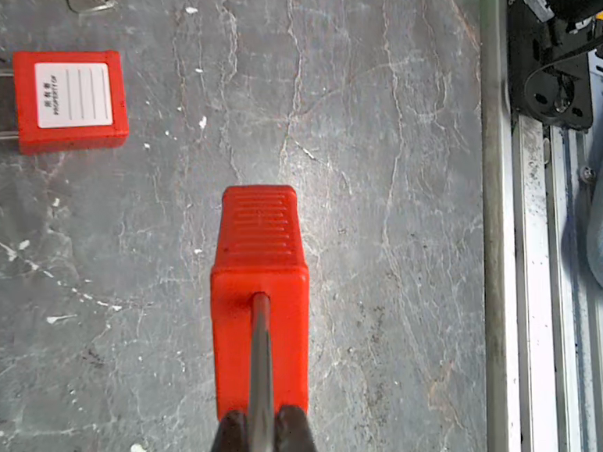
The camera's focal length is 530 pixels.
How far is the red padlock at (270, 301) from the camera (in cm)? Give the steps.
Physical span ≈ 2.0 cm
Edges: (210, 301), (308, 301)
Span in the image = 308 - 210 = 98 px
Depth = focal length × physical span / span in the image = 530 × 2.0 / 98 = 10.8 cm
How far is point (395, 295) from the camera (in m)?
0.29
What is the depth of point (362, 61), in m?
0.32
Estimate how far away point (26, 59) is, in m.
0.23
